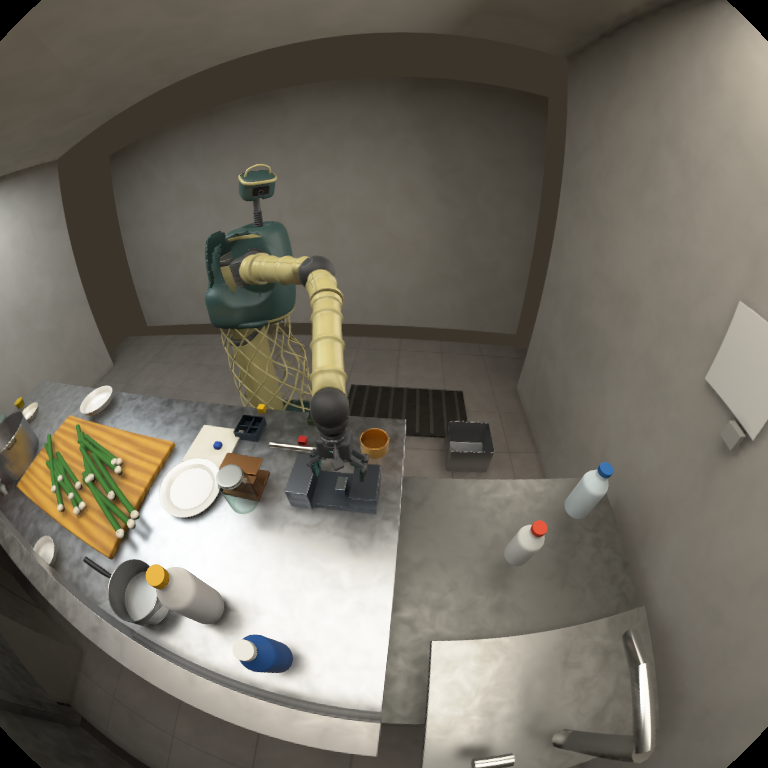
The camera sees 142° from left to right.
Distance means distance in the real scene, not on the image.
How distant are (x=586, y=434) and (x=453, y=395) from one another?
1.298 m

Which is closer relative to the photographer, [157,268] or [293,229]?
[293,229]

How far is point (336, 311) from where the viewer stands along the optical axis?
765mm

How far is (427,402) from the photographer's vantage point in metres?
2.581

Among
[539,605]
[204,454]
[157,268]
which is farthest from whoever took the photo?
[157,268]

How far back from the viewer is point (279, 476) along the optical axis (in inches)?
38.67

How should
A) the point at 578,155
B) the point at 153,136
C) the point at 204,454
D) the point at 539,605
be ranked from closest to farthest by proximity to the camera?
the point at 539,605, the point at 204,454, the point at 578,155, the point at 153,136

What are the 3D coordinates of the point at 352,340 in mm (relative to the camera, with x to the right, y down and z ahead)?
(-354, -489, 3454)

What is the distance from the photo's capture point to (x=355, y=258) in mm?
3265

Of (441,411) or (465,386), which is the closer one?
(441,411)

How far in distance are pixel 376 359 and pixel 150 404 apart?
7.276 ft

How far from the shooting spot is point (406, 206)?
2857mm

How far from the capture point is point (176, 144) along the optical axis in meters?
2.357

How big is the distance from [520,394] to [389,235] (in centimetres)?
210.9

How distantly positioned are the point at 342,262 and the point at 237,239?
2.221 meters

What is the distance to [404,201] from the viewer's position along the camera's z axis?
2826 millimetres

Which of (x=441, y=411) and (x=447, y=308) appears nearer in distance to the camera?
(x=441, y=411)

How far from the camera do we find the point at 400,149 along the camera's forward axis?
2.480 m

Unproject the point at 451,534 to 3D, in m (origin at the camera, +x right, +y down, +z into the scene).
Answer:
(0.221, 0.493, 0.918)

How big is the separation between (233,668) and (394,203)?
3542 millimetres

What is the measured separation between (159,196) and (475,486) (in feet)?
15.204

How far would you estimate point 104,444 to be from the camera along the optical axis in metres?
0.984

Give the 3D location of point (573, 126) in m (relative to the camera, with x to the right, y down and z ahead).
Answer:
(1.256, -1.707, 1.271)
